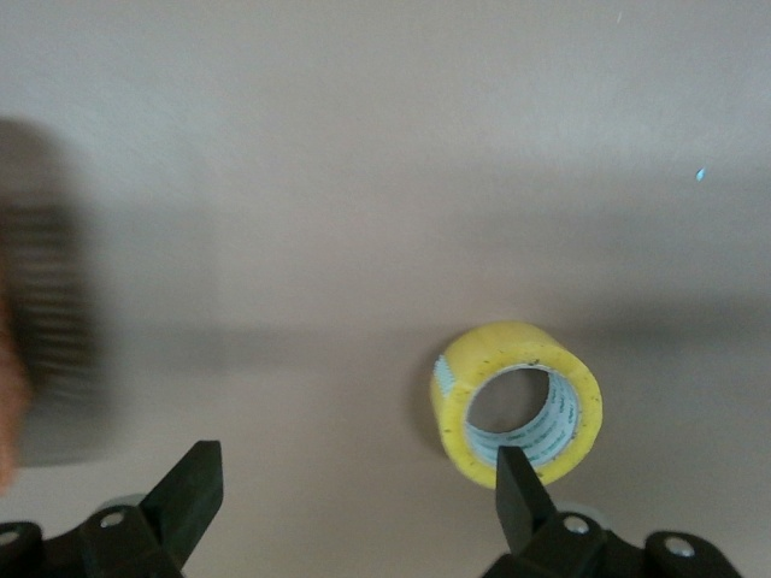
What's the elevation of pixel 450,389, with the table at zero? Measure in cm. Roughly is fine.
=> It's 4 centimeters up.
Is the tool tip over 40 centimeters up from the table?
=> nope
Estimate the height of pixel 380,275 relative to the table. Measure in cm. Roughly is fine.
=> Its height is 0 centimeters.
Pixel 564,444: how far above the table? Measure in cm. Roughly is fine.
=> Its height is 4 centimeters.
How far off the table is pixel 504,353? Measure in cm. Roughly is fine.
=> It's 5 centimeters up.
